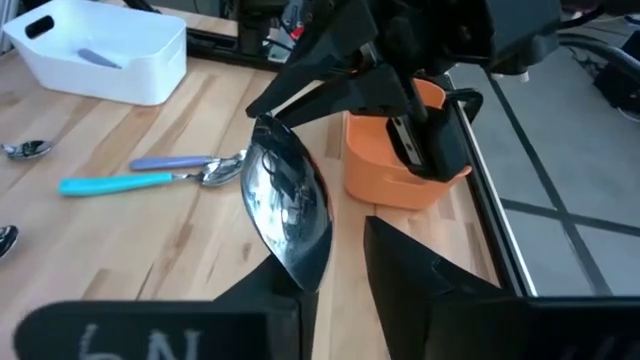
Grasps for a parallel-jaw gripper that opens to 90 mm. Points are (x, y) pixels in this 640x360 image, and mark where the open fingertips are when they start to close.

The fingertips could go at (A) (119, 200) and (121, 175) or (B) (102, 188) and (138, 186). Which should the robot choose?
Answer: A

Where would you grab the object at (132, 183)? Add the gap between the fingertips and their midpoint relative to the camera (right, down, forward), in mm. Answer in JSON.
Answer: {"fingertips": [[106, 170], [108, 210]], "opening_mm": 62, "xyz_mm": [-231, 14, 356]}

